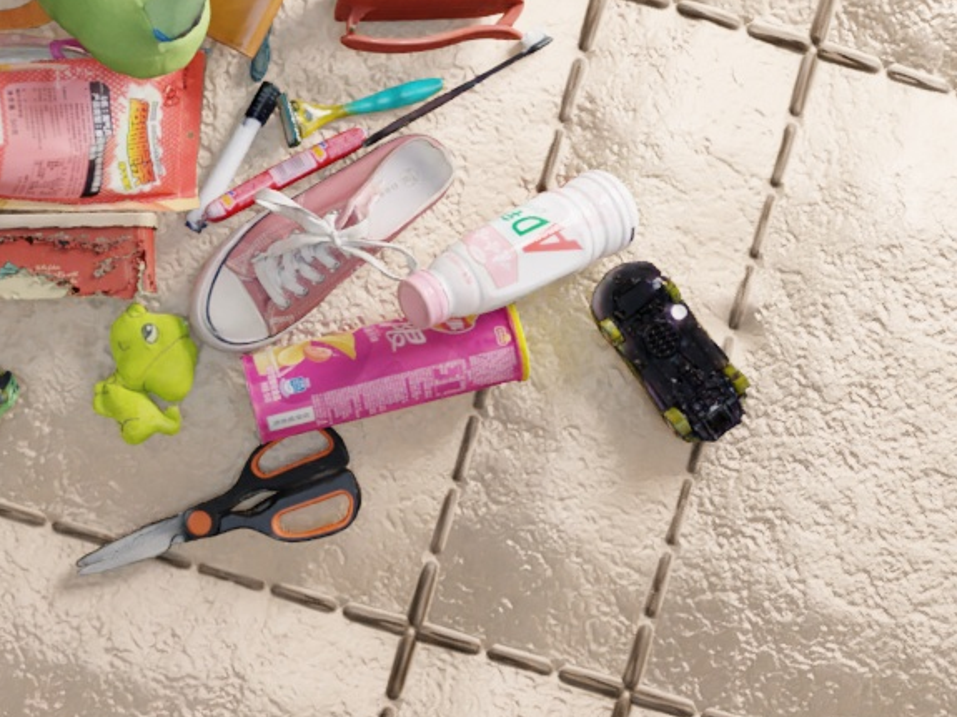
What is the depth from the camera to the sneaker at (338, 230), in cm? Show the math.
Edge pixels: (189, 320), (447, 149)
True size parallel to the image plane ≈ 23.3 cm
Apparent size = √((447 − 189)² + (320 − 149)²) = 310 px
Focal length ≈ 1530 px
Distance from the camera = focal length × true size ÷ apparent size = 1530 × 23.3 ÷ 310 = 115.0 cm
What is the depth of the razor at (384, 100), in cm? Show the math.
Edge pixels: (279, 111), (441, 91)
True size parallel to the image plane ≈ 12.7 cm
Apparent size = √((441 − 279)² + (111 − 91)²) = 163 px
Distance from the camera = focal length × true size ÷ apparent size = 1530 × 12.7 ÷ 163 = 119.2 cm
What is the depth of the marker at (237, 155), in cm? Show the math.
Edge pixels: (275, 85), (188, 229)
True size parallel to the image plane ≈ 13.1 cm
Apparent size = √((275 − 188)² + (229 − 85)²) = 168 px
Distance from the camera = focal length × true size ÷ apparent size = 1530 × 13.1 ÷ 168 = 119.3 cm
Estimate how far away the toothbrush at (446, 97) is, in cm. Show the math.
Edge pixels: (368, 146), (548, 34)
True size parallel to the image plane ≈ 16.3 cm
Apparent size = √((548 − 368)² + (146 − 34)²) = 212 px
Distance from the camera = focal length × true size ÷ apparent size = 1530 × 16.3 ÷ 212 = 117.6 cm
